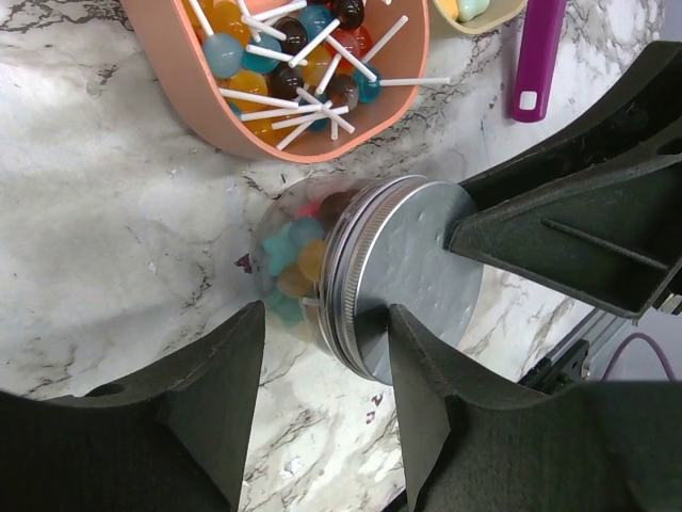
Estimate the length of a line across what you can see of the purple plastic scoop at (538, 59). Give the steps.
Physical size ≈ 2.3 cm
Endpoints: (519, 56), (554, 63)
Size in the image = √((554 − 519)² + (63 − 56)²) = 36 px
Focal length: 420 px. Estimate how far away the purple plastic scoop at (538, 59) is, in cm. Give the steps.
Distance from the camera = focal length × physical size / size in the image = 420 × 2.3 / 36 = 26.8 cm
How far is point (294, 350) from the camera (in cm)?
21.2
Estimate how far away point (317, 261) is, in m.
0.15
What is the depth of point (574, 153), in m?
0.18
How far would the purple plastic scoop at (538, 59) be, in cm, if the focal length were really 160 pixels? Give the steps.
Distance from the camera = focal length × physical size / size in the image = 160 × 2.3 / 36 = 10.2 cm
